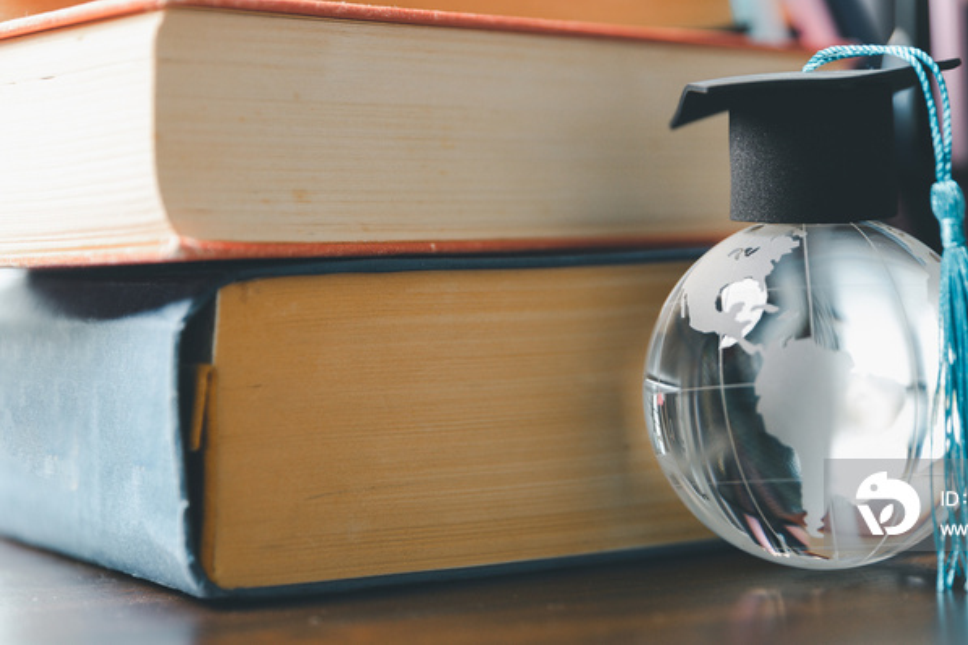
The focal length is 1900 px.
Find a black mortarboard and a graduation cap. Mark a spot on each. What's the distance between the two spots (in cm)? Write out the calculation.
Black mortarboard: at (806, 143), depth ≈ 33.2 cm
Graduation cap: at (847, 185), depth ≈ 33.2 cm
Difference across the image ≈ 1.0 cm
Depth difference = 33.2 - 33.2 = 0.0 cm
Straight-line distance = √(difference across the image² + depth difference²) = √(1.0² + 0.0²) = 1.0 cm
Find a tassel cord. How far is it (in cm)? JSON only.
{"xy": [965, 367], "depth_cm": 32.5}
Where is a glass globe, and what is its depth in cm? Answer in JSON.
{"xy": [803, 391], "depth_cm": 32.3}
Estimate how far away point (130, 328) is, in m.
0.33
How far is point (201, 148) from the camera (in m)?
0.32
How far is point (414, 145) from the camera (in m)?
0.34
